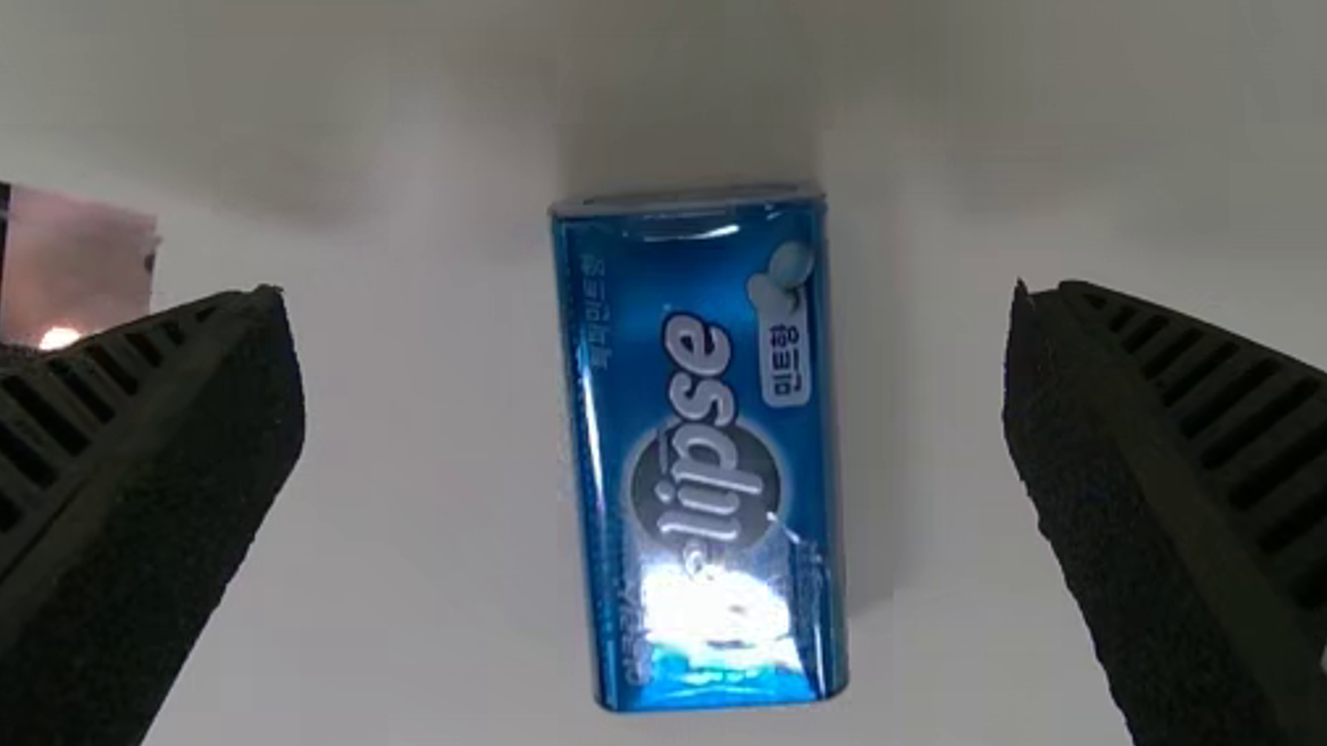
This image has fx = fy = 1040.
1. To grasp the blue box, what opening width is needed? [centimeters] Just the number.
3.7
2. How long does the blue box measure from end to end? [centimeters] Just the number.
7.5
